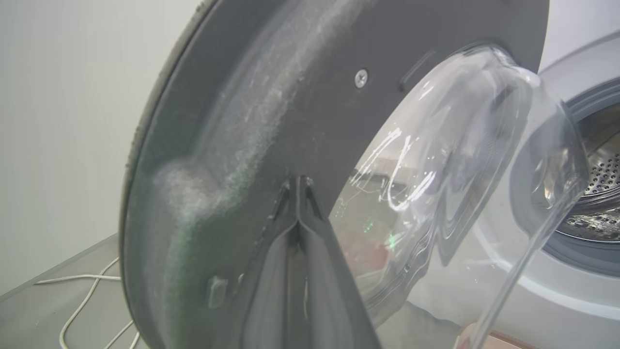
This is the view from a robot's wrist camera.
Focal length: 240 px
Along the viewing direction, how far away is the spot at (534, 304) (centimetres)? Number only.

43.8

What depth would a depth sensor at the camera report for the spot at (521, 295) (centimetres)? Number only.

44.4

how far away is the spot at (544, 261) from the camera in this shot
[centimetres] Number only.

41.6

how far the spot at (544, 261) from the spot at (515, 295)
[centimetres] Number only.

9.2

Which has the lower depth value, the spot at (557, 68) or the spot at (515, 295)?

spot at (557, 68)

